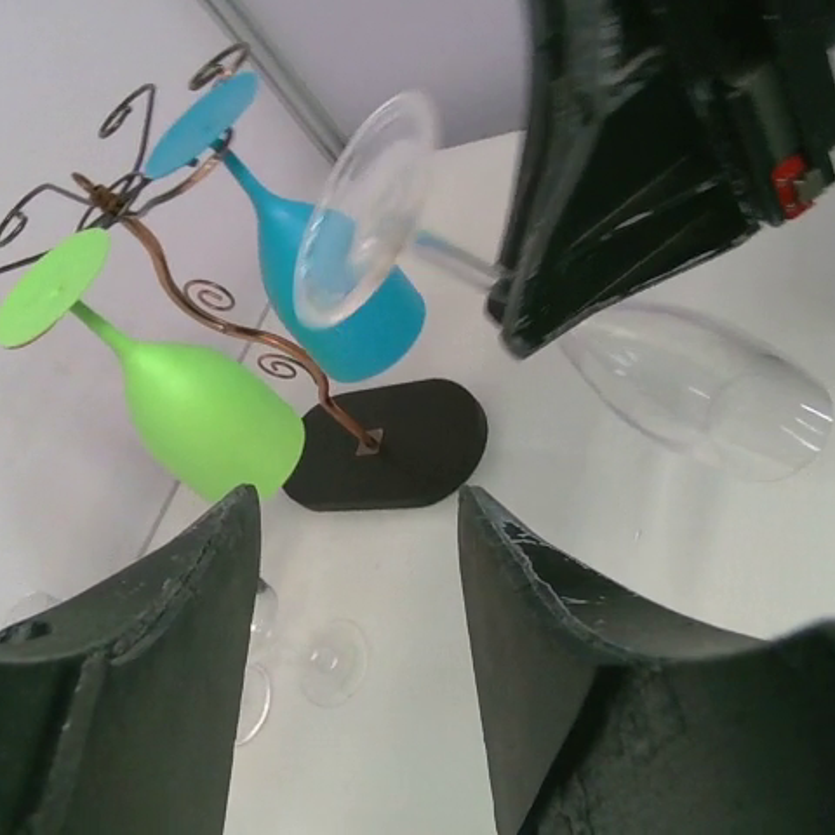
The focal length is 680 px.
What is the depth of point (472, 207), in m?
0.74
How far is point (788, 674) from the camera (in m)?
0.04
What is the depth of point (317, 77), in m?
0.87
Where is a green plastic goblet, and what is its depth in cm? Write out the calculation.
Position in the image: (209, 418)
Opposite edges: (31, 266), (271, 494)
Size in pixels = sqrt((271 - 31)^2 + (494 - 266)^2) = 331 px
Physical size: about 18.2 cm
Depth = focal length * physical size / size in pixels = 680 * 18.2 / 331 = 37.4 cm
